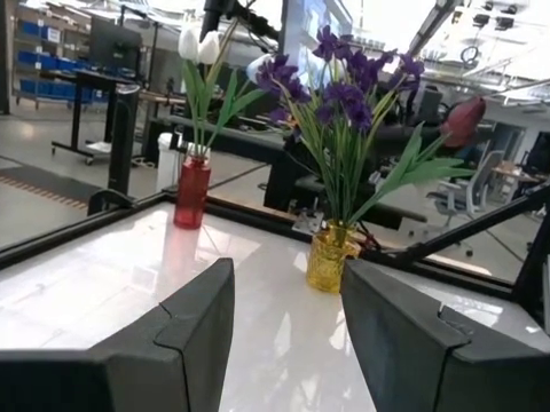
nearest pick (point x=315, y=375, point x=110, y=235): point x=315, y=375
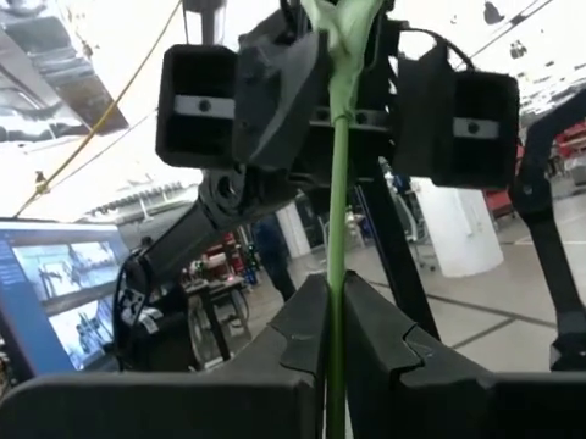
nearest pick (point x=127, y=194, point x=350, y=305): point x=350, y=305
